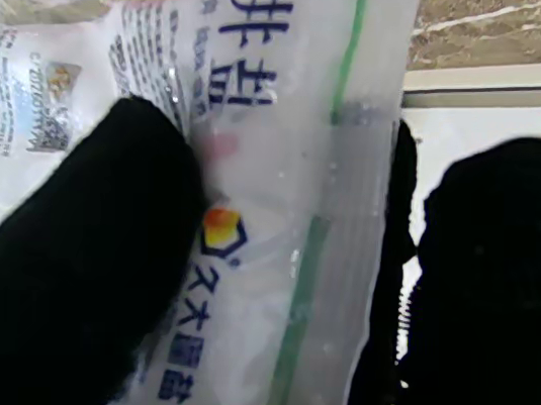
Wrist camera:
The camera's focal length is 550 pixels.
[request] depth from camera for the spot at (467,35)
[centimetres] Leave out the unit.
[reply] 41.9
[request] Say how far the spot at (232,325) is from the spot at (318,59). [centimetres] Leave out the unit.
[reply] 3.8
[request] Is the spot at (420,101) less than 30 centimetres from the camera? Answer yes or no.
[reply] No.
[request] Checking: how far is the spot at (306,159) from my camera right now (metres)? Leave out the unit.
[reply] 0.075
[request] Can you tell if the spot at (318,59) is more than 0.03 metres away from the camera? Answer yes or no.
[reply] Yes.
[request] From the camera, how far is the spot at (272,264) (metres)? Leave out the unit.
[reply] 0.074
